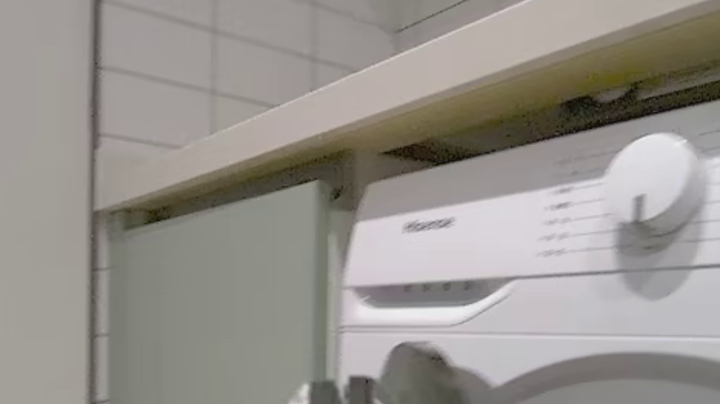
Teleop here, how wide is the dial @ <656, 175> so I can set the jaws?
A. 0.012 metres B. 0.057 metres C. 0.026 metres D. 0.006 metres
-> B.
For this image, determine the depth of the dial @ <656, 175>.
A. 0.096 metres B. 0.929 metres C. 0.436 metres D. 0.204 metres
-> C.
